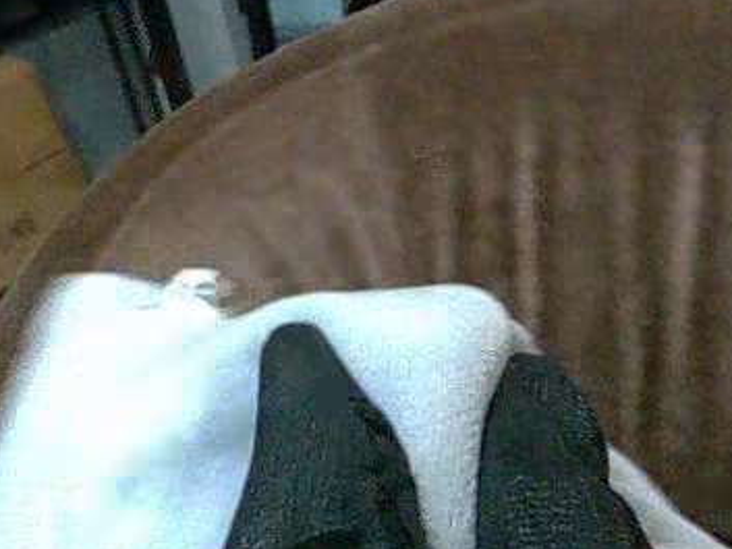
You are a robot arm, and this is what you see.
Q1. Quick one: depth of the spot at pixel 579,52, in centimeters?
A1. 56.2

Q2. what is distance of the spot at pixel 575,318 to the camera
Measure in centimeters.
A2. 57.0

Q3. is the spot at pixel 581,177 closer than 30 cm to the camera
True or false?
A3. False.

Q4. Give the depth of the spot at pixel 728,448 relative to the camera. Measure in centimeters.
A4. 54.6

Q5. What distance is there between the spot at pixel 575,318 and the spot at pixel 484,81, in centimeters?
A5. 17.2

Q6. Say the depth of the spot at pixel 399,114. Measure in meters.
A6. 0.592

